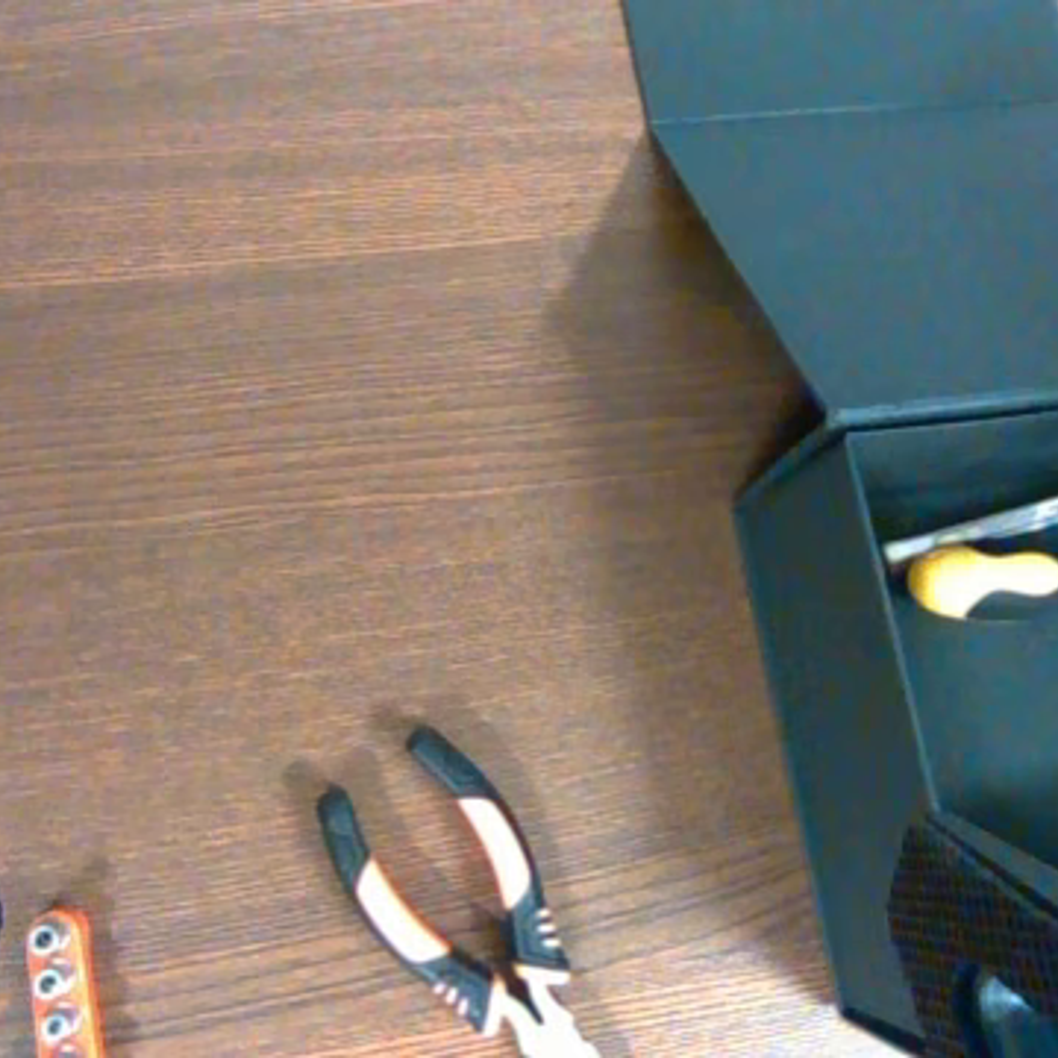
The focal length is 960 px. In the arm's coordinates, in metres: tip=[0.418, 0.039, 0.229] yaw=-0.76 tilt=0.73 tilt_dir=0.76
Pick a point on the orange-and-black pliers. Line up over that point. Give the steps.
Orange-and-black pliers: at (501, 997)
Where the gripper would land: (408, 820)
Offset right in the image ≈ 0.030 m
Offset up in the image ≈ -0.053 m
Image right, in the arm's axes = (cos(yaw), sin(yaw)) = (cos(-0.76), sin(-0.76)) = (0.725, -0.689)
Image up, in the arm's axes = (-sin(yaw), cos(yaw)) = (0.689, 0.725)
Move = offset right * image right + offset up * image up = 0.030 * (0.725, -0.689) + (-0.053) * (0.689, 0.725) = (-0.015, -0.059) m
Target = tip + move = (0.418, 0.039) + (-0.015, -0.059) = (0.403, -0.020) m
Length of the move = sqrt((-0.015)^2 + (-0.059)^2) = 0.061 m
Lined up before the move (within 0.02 m)? 0.061 >= 0.02, so no
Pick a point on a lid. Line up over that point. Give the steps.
Lid: at (991, 265)
Where the gripper would land: (408, 820)
Offset right in the image ≈ 0.203 m
Offset up in the image ≈ 0.191 m
Image right, in the arm's axes = (cos(yaw), sin(yaw)) = (cos(-0.76), sin(-0.76)) = (0.725, -0.689)
Image up, in the arm's axes = (-sin(yaw), cos(yaw)) = (0.689, 0.725)
Move = offset right * image right + offset up * image up = 0.203 * (0.725, -0.689) + 0.191 * (0.689, 0.725) = (0.279, -0.001) m
Target = tip + move = (0.418, 0.039) + (0.279, -0.001) = (0.697, 0.038) m
Length of the move = sqrt(0.279^2 + (-0.001)^2) = 0.279 m
Lined up before the move (within 0.02 m)? 0.279 >= 0.02, so no
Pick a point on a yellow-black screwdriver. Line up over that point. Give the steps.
Yellow-black screwdriver: at (971, 586)
Where the gripper would land: (408, 820)
Offset right in the image ≈ 0.193 m
Offset up in the image ≈ 0.080 m
Image right, in the arm's axes = (cos(yaw), sin(yaw)) = (cos(-0.76), sin(-0.76)) = (0.725, -0.689)
Image up, in the arm's axes = (-sin(yaw), cos(yaw)) = (0.689, 0.725)
Move = offset right * image right + offset up * image up = 0.193 * (0.725, -0.689) + 0.080 * (0.689, 0.725) = (0.195, -0.075) m
Target = tip + move = (0.418, 0.039) + (0.195, -0.075) = (0.613, -0.036) m
Length of the move = sqrt(0.195^2 + (-0.075)^2) = 0.209 m
Lined up before the move (within 0.02 m)? 0.209 >= 0.02, so no
